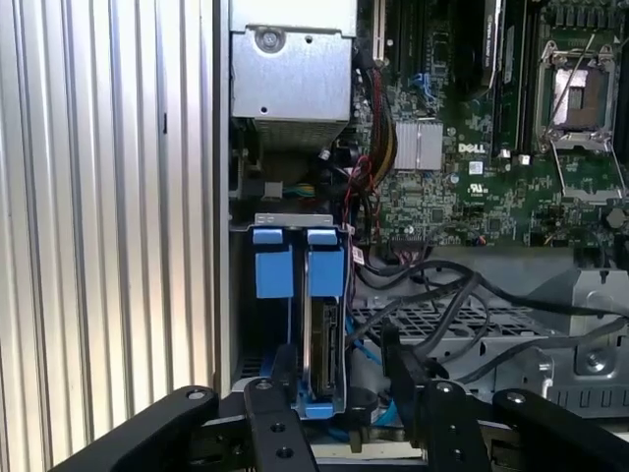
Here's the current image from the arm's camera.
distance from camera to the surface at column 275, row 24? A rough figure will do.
20 centimeters.
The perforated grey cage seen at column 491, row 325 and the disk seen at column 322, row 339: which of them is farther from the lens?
The perforated grey cage.
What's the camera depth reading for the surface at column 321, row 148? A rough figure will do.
31 centimeters.
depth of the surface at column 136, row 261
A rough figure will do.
37 centimeters.
